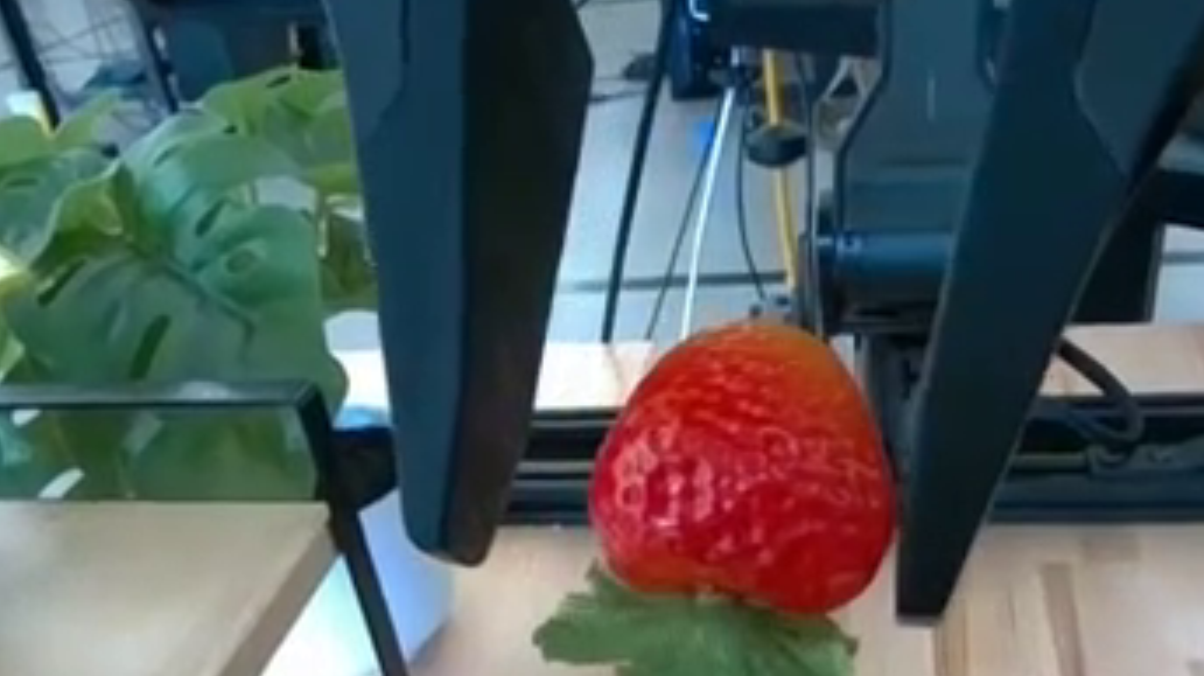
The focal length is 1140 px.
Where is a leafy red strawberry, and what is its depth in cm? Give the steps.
Location: (747, 499)
Opposite edges: (593, 490), (868, 584)
Span in pixels = √((868 − 593)² + (584 − 490)²) = 291 px
True span ≈ 2.5 cm
Distance = focal length × true span ÷ span in pixels = 1140 × 2.5 ÷ 291 = 9.8 cm
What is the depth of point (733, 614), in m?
0.097
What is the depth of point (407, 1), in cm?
10.1
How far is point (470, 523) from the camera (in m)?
0.105
